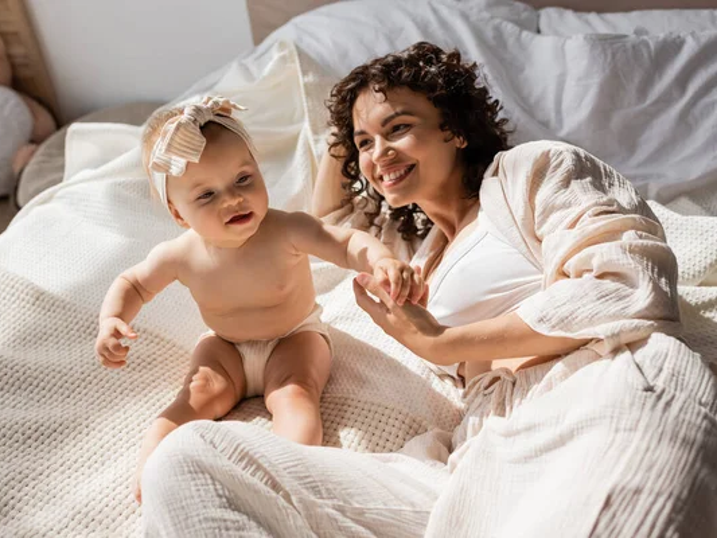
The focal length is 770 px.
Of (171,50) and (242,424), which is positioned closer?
(242,424)

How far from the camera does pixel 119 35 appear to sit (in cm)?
252

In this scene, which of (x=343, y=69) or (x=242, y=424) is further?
(x=343, y=69)

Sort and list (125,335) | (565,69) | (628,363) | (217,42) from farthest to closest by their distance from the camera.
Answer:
(217,42) > (565,69) > (125,335) > (628,363)

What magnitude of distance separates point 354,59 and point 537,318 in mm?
1056

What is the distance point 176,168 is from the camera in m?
1.15

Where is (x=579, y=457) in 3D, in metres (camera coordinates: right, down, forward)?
(0.24, 0.21, 0.86)

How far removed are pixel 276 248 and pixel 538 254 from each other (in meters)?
0.43

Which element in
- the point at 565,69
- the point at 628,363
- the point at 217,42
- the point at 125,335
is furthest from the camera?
the point at 217,42

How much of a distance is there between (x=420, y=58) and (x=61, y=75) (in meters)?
1.74

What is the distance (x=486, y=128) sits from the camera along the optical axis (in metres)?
1.43

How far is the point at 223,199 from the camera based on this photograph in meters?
1.20

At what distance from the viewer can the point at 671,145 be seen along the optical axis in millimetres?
1704

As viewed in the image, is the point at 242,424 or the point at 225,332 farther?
the point at 225,332

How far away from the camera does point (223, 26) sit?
242 centimetres

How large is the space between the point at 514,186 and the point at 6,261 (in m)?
1.06

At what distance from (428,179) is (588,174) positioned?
0.96 ft

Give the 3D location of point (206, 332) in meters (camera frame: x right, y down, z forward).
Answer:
(-0.28, 0.12, 1.42)

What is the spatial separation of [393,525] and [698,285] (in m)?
0.77

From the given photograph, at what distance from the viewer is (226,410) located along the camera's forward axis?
4.22ft

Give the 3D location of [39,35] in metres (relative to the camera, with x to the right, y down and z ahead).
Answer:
(-1.09, -0.79, 2.61)

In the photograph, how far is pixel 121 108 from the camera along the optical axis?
2499mm

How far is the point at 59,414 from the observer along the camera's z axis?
125 centimetres
